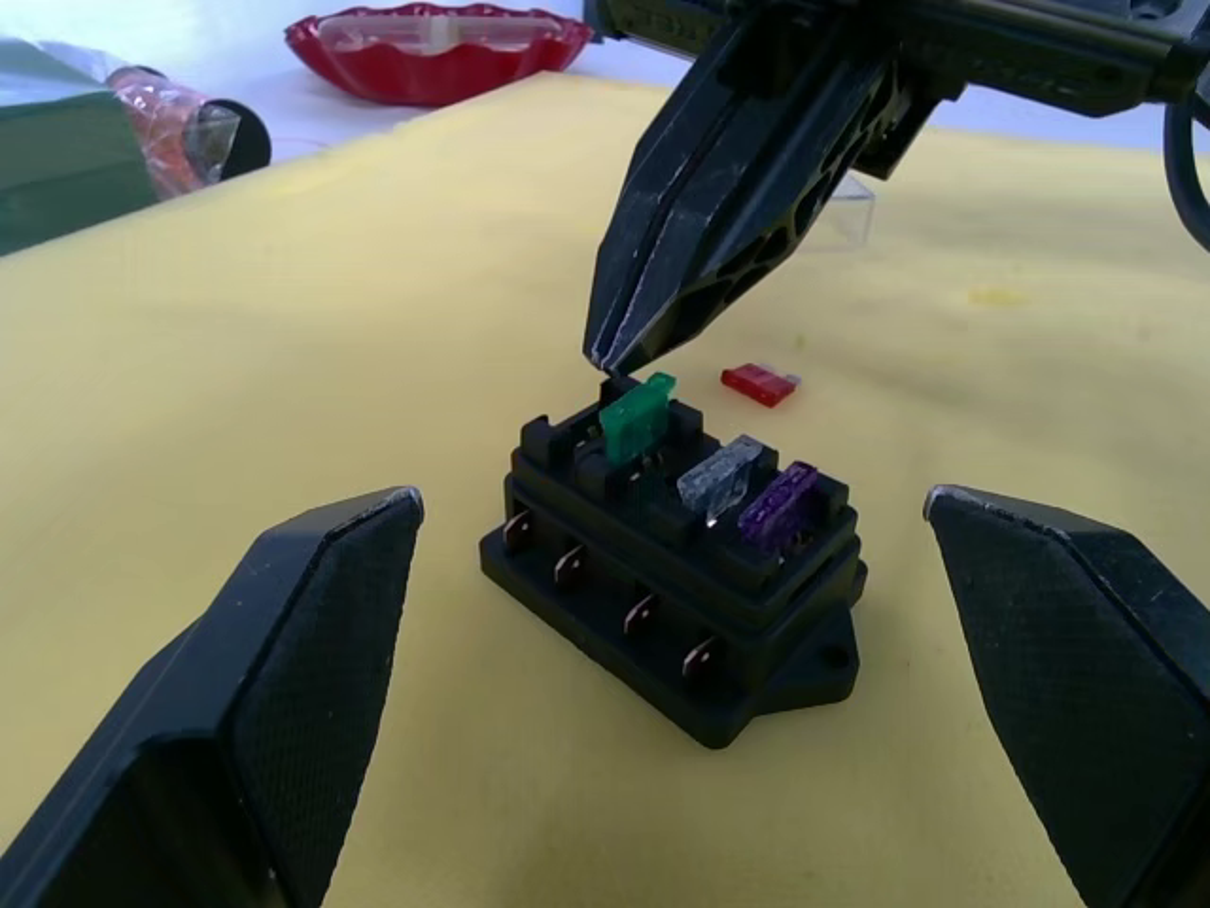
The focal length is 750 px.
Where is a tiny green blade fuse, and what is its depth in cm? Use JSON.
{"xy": [636, 417], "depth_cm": 14.0}
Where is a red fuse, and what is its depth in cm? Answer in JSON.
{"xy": [759, 383], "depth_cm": 21.7}
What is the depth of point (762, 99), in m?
0.128
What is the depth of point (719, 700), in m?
0.129
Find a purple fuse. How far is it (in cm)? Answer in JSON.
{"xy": [776, 519], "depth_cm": 12.9}
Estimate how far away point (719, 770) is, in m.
0.125
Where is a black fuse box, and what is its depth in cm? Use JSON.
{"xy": [725, 632], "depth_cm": 12.6}
